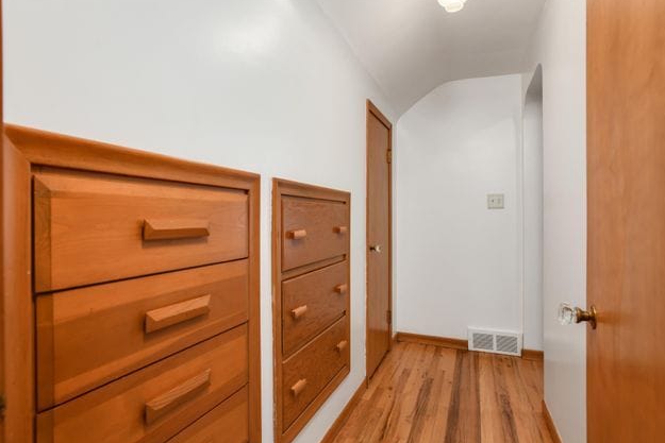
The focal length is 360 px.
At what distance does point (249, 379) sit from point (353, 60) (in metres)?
1.86

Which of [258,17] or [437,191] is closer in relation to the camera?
[258,17]

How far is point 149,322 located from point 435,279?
112 inches

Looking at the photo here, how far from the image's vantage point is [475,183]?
3.17 meters

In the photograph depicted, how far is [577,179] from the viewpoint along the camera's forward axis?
4.67 ft

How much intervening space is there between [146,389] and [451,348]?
2899 millimetres

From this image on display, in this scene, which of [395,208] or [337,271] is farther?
[395,208]

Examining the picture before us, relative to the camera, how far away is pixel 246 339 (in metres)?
1.18

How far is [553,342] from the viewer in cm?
184

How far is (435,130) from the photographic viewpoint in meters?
3.29

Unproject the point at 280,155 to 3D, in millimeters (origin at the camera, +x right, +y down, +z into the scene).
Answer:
(-202, -256, 1412)

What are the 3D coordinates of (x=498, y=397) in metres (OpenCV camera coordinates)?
(1.07, 1.13, 2.35)

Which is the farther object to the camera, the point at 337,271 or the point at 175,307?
the point at 337,271

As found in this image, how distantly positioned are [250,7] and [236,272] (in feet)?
2.85

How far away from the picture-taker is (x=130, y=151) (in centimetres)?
77

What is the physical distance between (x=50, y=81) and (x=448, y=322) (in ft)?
10.7

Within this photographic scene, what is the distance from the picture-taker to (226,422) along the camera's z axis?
3.53ft

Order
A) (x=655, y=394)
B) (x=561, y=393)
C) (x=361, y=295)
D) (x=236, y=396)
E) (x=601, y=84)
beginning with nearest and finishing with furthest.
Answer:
(x=655, y=394) < (x=601, y=84) < (x=236, y=396) < (x=561, y=393) < (x=361, y=295)

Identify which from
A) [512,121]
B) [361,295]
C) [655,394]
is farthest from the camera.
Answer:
[512,121]

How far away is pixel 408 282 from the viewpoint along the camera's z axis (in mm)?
3409

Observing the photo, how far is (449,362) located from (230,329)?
233 centimetres

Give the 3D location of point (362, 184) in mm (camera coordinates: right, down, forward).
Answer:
(199, -249, 2433)

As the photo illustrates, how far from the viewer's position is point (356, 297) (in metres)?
2.29
